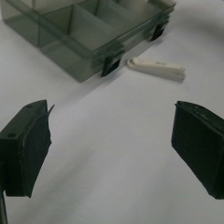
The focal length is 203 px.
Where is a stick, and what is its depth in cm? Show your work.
Location: (156, 68)
Endpoints: (127, 60), (185, 75)
Span in pixels = sqrt((185 - 127)**2 + (75 - 60)**2) = 60 px
Actual span ~ 7.2 cm
Depth = focal length * actual span / span in pixels = 203 * 7.2 / 60 = 24.4 cm
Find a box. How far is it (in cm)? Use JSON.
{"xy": [79, 32], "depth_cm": 23.0}
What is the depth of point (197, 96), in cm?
24.1
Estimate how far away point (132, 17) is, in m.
0.233
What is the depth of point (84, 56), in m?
0.177
